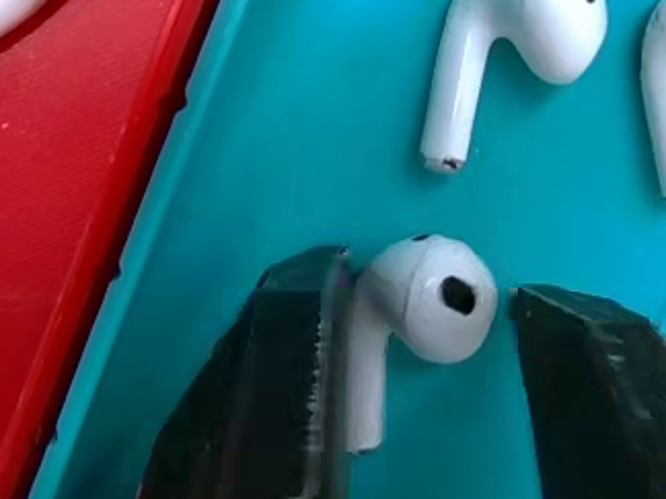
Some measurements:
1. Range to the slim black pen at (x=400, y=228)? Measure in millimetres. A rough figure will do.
I'd need a view that shows the slim black pen, and this one doesn't.
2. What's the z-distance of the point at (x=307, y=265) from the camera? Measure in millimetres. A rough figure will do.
91 mm
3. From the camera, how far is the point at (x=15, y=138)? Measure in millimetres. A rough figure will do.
97 mm
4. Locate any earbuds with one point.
(x=420, y=304)
